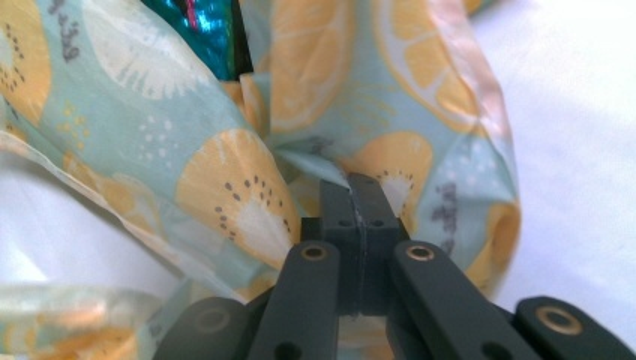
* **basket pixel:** Not in frame
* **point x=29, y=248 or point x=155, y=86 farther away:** Point x=29, y=248
